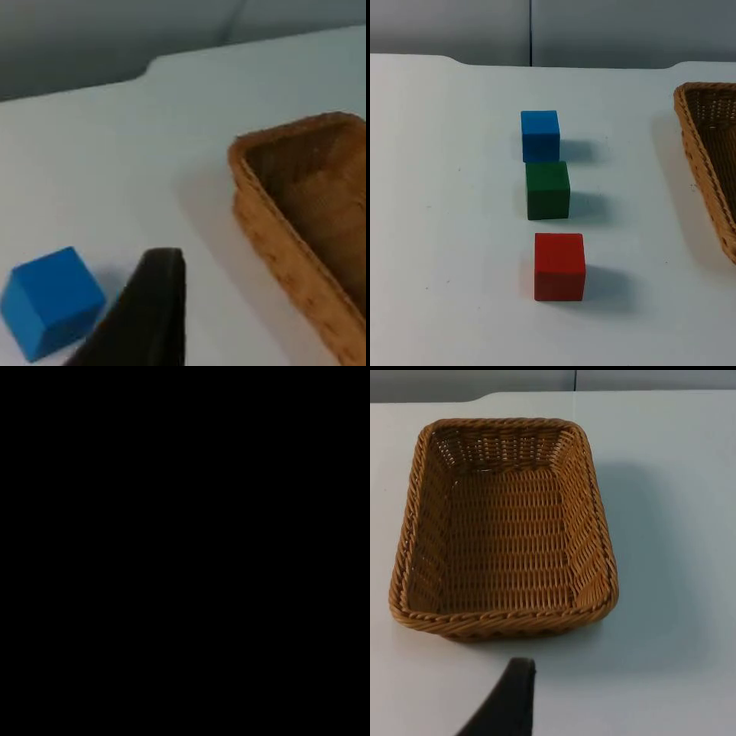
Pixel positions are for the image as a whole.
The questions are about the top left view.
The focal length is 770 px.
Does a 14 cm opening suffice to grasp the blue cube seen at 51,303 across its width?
Yes
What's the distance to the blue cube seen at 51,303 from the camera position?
~53.5 cm
